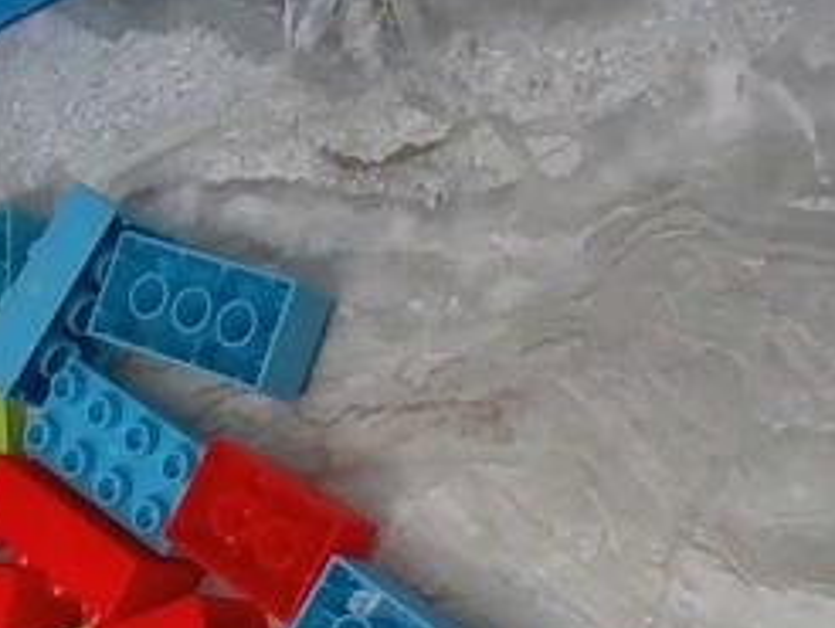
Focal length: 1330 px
To grab the light-blue plastic brick at 225,320, should the gripper move toward the right or left side of the image?
[A] left
[B] right
A
If I flick the light-blue plastic brick at 225,320 sideways toward whichever left-or-right border of the image is farthest, does it go right or left?
[A] right
[B] left
A
